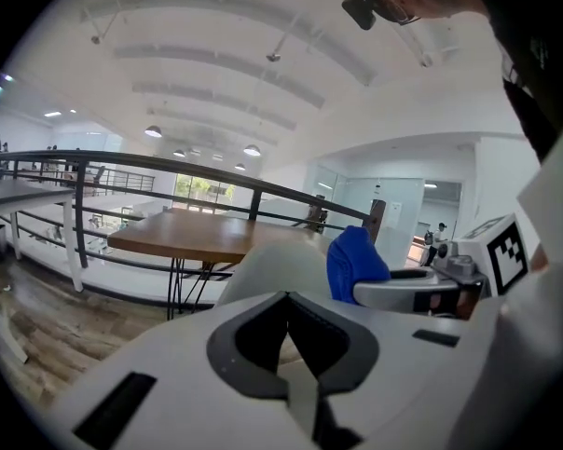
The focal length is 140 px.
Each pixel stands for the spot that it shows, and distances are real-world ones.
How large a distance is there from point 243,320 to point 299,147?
4.236 m

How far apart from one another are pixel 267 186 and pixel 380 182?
3708 mm

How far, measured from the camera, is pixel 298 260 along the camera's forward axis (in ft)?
1.240

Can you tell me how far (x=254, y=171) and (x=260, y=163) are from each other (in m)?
0.486

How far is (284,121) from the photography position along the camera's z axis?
143.02 inches

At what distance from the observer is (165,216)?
0.510 m

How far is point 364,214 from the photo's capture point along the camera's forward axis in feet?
4.906

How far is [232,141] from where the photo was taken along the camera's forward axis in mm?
4934

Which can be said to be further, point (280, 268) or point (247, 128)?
point (247, 128)

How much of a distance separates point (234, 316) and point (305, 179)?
379.9cm

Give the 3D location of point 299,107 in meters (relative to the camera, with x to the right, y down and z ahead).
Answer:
(0.454, -3.006, 2.955)

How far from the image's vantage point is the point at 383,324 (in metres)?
0.048

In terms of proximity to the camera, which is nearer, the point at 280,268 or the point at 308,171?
the point at 280,268

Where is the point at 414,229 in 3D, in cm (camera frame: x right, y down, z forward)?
(297.0, 10.6, 243.9)

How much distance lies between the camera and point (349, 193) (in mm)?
4156

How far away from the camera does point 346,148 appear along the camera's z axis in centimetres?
216.5

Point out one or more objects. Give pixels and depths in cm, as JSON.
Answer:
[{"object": "cloth", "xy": [354, 263], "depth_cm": 13.1}, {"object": "grey chair backrest", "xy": [273, 266], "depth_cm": 34.2}]

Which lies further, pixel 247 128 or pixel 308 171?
pixel 247 128
